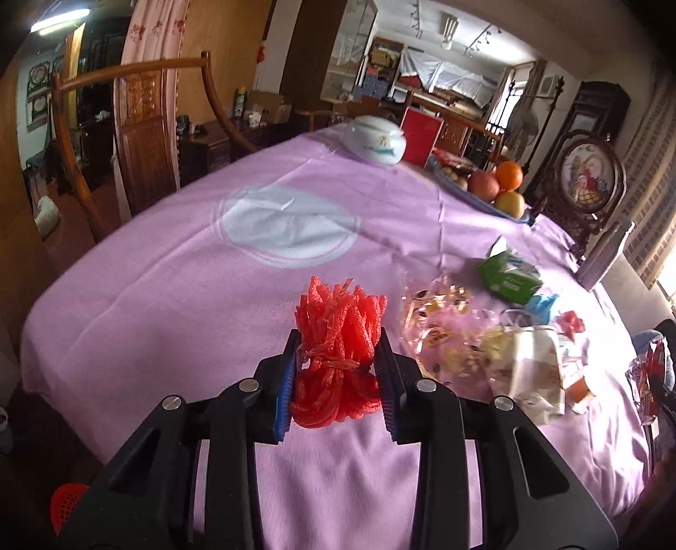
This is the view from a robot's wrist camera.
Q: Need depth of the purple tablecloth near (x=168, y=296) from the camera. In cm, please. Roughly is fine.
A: ~16 cm
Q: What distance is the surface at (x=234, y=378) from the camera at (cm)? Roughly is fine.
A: ~13 cm
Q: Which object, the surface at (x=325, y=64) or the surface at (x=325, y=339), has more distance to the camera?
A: the surface at (x=325, y=64)
